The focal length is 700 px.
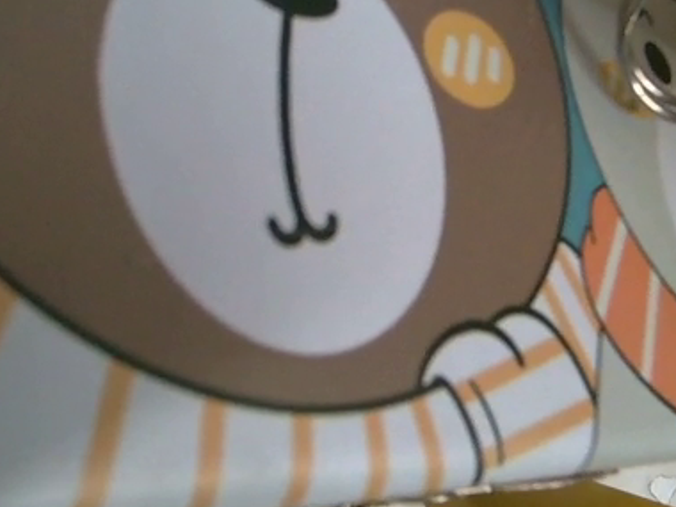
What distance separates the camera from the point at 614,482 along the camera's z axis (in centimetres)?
16.6

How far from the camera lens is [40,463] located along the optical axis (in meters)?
0.043

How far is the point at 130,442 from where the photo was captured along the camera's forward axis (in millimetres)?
45

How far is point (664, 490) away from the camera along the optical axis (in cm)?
17.7

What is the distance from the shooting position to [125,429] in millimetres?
45

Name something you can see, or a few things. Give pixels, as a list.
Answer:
- split ring [623, 36]
- tin [169, 178]
